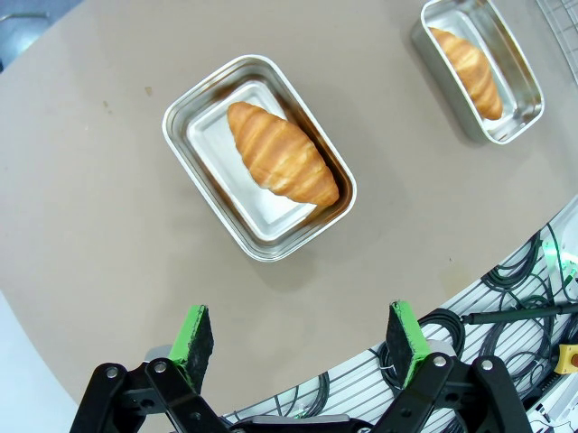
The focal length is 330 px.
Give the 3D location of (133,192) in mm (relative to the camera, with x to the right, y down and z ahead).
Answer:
(-181, -33, 352)

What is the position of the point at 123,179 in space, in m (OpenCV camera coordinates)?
(-0.194, -0.049, 0.349)

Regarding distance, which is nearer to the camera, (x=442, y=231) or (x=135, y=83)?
(x=135, y=83)

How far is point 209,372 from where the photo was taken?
1.275 ft

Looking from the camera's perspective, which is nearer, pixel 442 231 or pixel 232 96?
pixel 232 96

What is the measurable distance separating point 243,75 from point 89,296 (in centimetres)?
33.3

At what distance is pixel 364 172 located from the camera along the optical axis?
363 mm

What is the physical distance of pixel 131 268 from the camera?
365 mm

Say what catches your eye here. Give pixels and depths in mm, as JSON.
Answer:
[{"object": "tin", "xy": [209, 193], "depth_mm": 329}]

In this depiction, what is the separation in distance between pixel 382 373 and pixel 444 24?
575 mm

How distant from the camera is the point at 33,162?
0.337m

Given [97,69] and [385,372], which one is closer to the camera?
[97,69]

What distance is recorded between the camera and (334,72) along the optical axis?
34.6 cm

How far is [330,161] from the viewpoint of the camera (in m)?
0.324

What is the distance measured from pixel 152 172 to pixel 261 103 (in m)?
0.147

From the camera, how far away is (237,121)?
1.051 ft

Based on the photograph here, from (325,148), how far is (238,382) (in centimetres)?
31.1

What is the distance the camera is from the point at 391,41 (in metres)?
0.343
